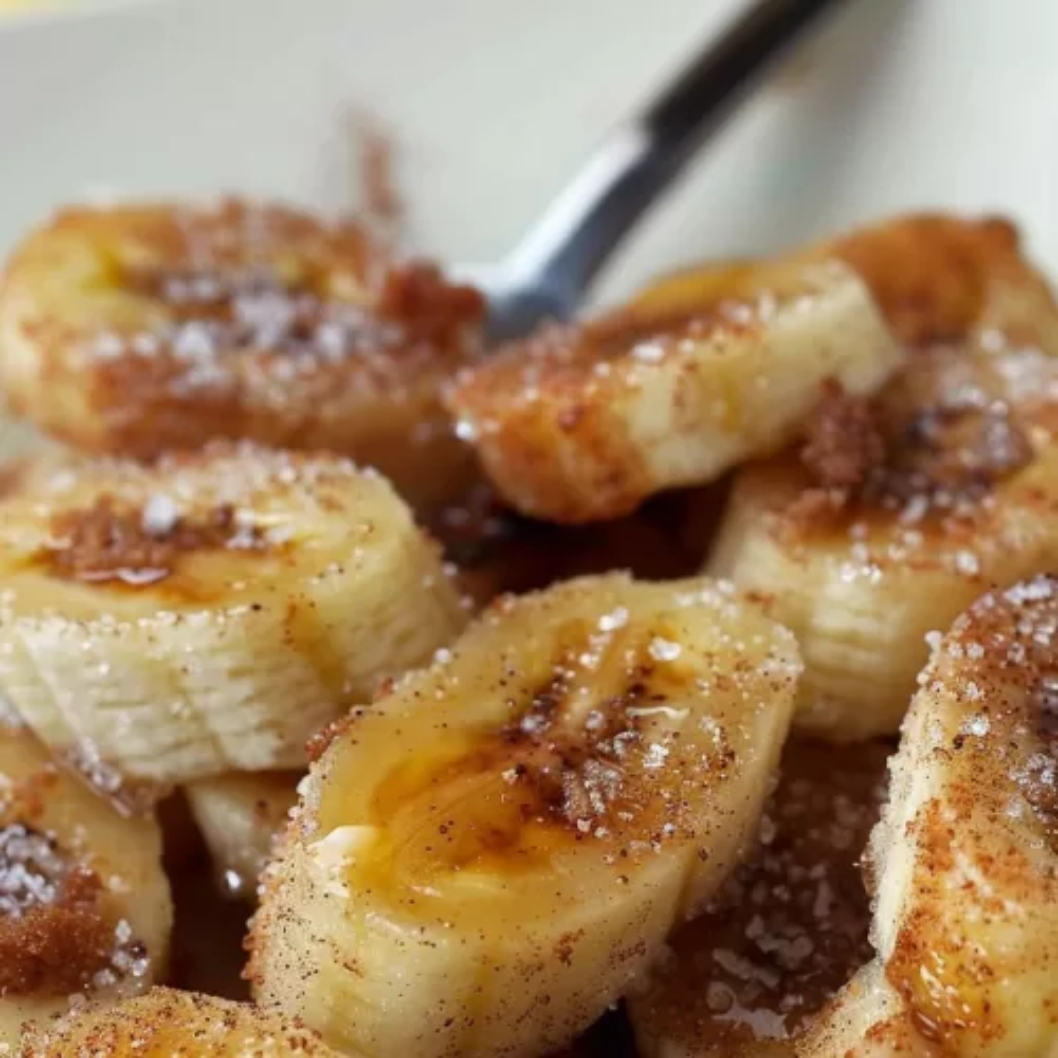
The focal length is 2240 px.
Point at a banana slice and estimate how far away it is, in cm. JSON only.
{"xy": [669, 390], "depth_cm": 18.5}
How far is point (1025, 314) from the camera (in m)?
0.218
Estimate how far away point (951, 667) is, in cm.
16.2
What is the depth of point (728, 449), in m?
0.190
